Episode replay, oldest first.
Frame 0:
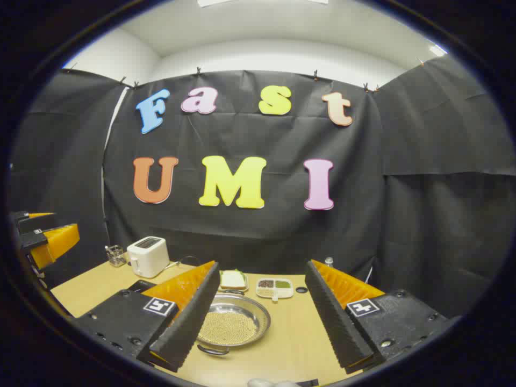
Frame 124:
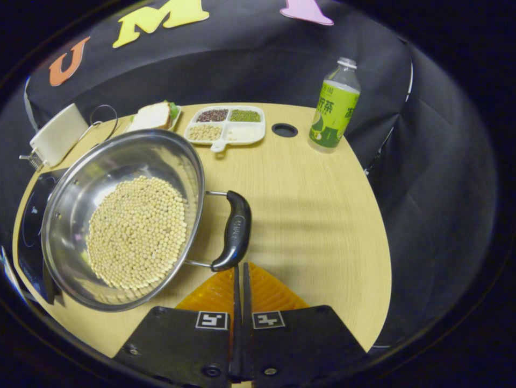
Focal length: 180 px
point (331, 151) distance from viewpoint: 31cm
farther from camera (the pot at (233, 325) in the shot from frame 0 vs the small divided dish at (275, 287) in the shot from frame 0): the small divided dish
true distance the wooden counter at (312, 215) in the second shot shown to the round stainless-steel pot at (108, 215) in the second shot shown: 32cm
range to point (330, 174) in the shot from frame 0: 89cm
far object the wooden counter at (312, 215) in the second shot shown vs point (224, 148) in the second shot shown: point (224, 148) in the second shot shown
